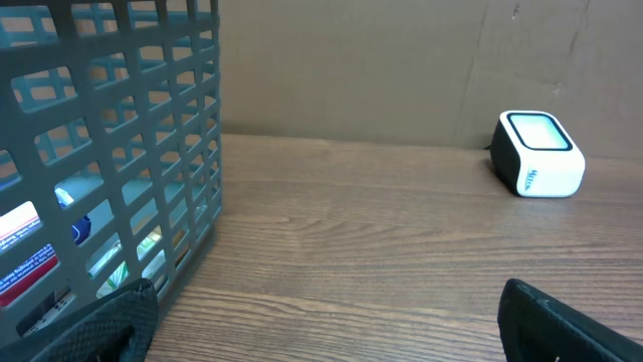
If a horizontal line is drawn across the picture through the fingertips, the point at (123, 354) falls below it.
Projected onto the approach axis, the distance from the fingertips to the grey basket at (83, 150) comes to 7.5 centimetres.
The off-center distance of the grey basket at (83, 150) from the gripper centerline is 11.4 centimetres to the left.
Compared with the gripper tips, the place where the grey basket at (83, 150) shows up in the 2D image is higher.
